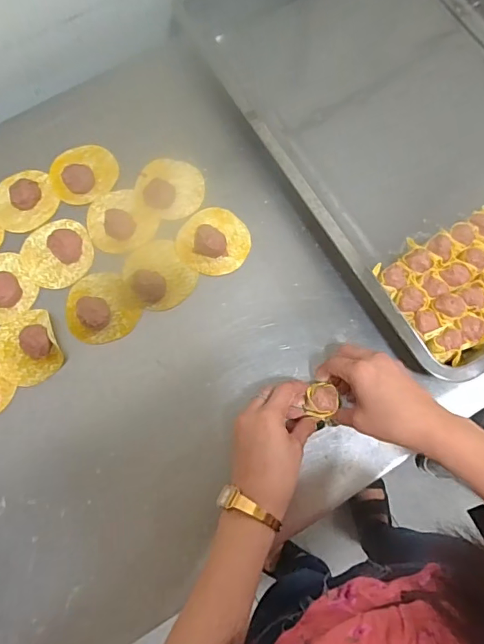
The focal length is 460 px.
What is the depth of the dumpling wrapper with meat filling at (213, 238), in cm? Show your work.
Edge pixels: (174, 242), (251, 242)
Actual size ≈ 8.8 cm
Size in pixels = 251 − 174 = 77 px
Distance = focal length × actual size ÷ size in pixels = 460 × 8.8 ÷ 77 = 52.6 cm
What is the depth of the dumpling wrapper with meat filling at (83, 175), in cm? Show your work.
Edge pixels: (48, 174), (119, 174)
Actual size ≈ 8.6 cm
Size in pixels = 119 − 48 = 71 px
Distance = focal length × actual size ÷ size in pixels = 460 × 8.6 ÷ 71 = 55.7 cm
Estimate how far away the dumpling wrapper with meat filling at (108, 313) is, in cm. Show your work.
Edge pixels: (66, 309), (142, 309)
Actual size ≈ 8.6 cm
Size in pixels = 142 − 66 = 76 px
Distance = focal length × actual size ÷ size in pixels = 460 × 8.6 ÷ 76 = 52.1 cm
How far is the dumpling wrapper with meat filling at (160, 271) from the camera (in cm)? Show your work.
Edge pixels: (137, 249), (179, 304)
Actual size ≈ 7.8 cm
Size in pixels = √((179 − 137)² + (304 − 249)²) = 69 px
Distance = focal length × actual size ÷ size in pixels = 460 × 7.8 ÷ 69 = 52.0 cm
